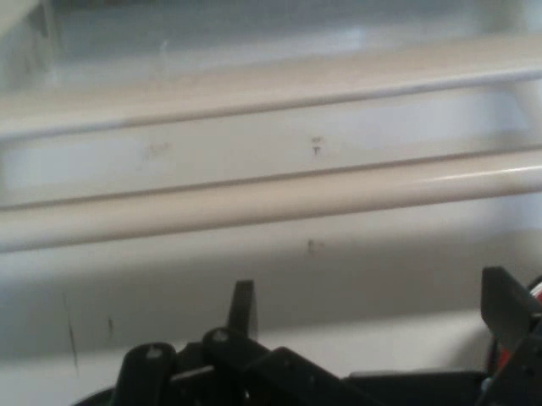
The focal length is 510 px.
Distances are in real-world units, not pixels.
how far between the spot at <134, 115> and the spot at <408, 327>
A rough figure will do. About 210 millimeters
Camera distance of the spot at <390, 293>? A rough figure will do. About 330 millimeters
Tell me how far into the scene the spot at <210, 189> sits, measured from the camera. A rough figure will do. About 233 millimeters
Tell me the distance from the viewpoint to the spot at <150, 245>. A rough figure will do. About 354 millimeters
